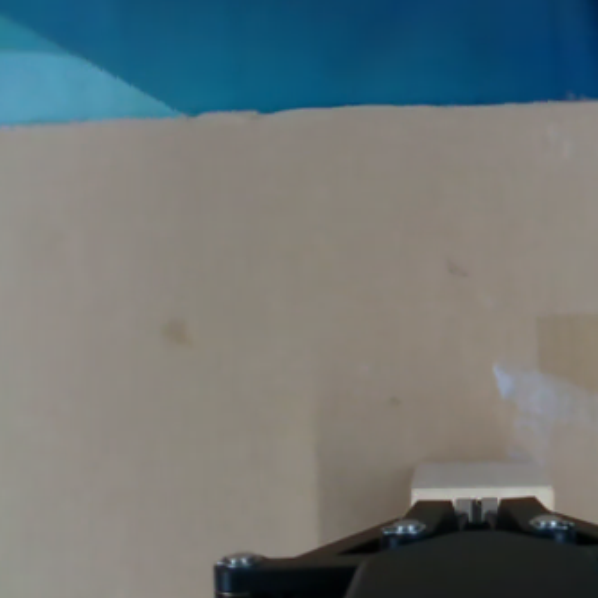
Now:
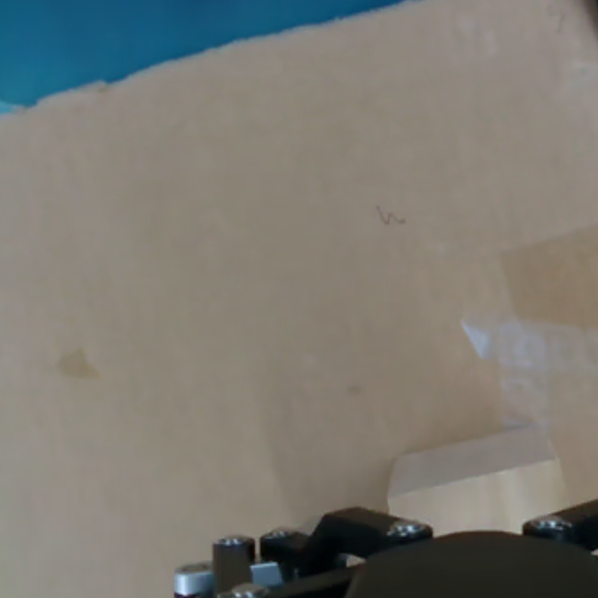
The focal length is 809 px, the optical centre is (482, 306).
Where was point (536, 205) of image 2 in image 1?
[574, 284]
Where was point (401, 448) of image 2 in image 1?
[423, 455]
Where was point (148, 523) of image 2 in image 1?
[205, 471]
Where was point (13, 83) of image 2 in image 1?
[182, 96]
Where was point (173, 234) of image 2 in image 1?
[282, 243]
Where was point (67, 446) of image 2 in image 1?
[155, 394]
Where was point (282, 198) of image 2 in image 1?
[375, 234]
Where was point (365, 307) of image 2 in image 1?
[420, 335]
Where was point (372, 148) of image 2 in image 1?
[455, 210]
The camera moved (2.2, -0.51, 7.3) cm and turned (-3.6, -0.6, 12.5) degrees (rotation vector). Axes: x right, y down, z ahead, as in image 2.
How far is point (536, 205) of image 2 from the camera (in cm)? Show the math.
Same point in image 1: (574, 284)
Lens distortion: small
With the camera's turn undone = (574, 284) rotated by (3.6, 0.6, -12.5) degrees = (570, 213)
Parallax in x = 570 − 536 = 34 px
Pixels from centre = 570 − 482 = 88 px
Depth = (focal length × move right − pixels from centre × move ahead) ÷ parallax = (809 × 2.2 − 88 × 7.3) ÷ 34 = (1779.8 − 642.4) ÷ 34 = 1137.4 ÷ 34 = 33.5 cm
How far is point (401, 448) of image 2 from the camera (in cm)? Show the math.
Same point in image 1: (423, 455)
Lens distortion: small
With the camera's turn undone = (423, 455) rotated by (3.6, 0.6, -12.5) degrees = (460, 411)
Parallax in x = 460 − 401 = 59 px
Pixels from centre = 460 − 482 = -22 px
Depth = (focal length × move right − pixels from centre × move ahead) ÷ parallax = (809 × 2.2 − (-22) × 7.3) ÷ 59 = (1779.8 − (-160.6)) ÷ 59 = 1940.4 ÷ 59 = 32.9 cm
